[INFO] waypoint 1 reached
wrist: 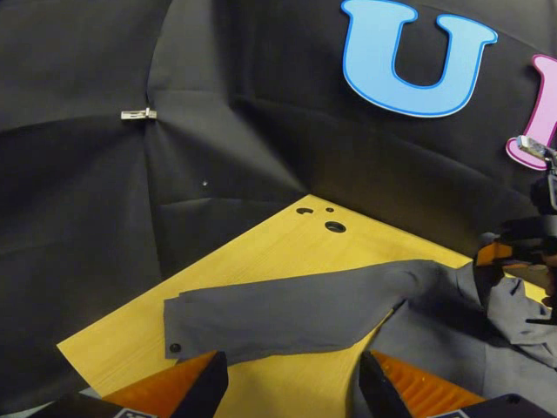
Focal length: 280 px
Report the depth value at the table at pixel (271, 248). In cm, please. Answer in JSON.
{"answer_cm": 53.5}
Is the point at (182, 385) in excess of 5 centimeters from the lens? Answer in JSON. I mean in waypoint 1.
{"answer": true}
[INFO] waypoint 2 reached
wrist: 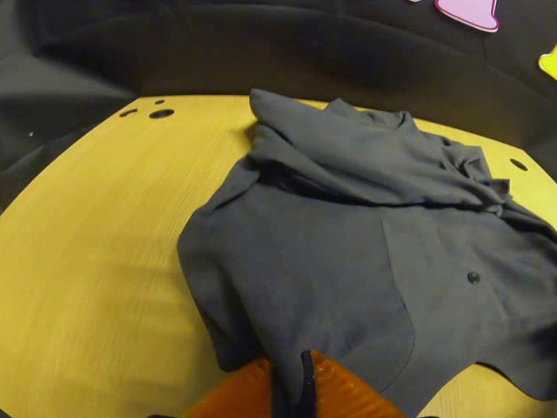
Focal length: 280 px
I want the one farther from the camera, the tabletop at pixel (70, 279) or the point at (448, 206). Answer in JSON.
{"answer": "point at (448, 206)"}
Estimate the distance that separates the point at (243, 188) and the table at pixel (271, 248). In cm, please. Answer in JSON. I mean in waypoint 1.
{"answer_cm": 32.6}
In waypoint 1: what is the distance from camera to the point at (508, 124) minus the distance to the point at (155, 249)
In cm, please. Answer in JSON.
{"answer_cm": -36.4}
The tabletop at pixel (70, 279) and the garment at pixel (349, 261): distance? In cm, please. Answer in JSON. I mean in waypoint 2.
{"answer_cm": 27.6}
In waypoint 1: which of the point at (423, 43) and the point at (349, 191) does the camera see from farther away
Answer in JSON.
{"answer": "point at (349, 191)"}
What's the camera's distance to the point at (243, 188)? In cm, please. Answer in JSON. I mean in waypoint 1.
{"answer_cm": 80.8}
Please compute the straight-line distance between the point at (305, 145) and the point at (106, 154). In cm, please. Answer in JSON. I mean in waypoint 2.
{"answer_cm": 33.1}
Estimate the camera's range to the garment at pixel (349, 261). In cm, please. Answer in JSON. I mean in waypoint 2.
{"answer_cm": 24.5}
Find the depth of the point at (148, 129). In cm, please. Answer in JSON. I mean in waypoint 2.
{"answer_cm": 46.6}
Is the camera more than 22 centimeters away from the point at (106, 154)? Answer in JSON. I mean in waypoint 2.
{"answer": true}
